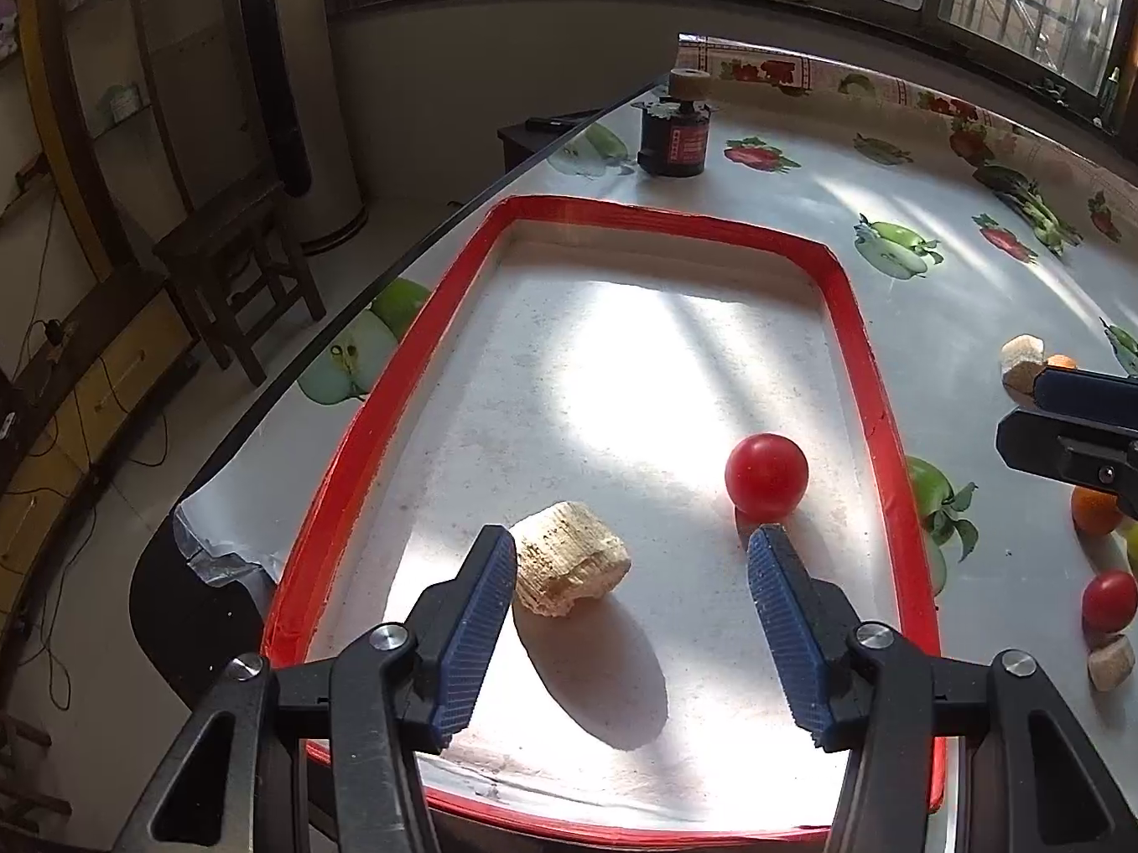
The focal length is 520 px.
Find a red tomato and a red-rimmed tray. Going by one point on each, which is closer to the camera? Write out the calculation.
Red tomato: at (766, 478), depth ≈ 17.8 cm
Red-rimmed tray: at (842, 294), depth ≈ 26.8 cm
Comparison: 17.8 < 26.8
Answer: red tomato
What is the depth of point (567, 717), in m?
0.14
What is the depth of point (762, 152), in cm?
46.4
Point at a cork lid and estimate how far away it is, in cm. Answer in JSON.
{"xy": [689, 85], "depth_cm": 35.2}
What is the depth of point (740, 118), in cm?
53.5
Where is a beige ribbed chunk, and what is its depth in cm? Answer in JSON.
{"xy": [571, 559], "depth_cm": 14.3}
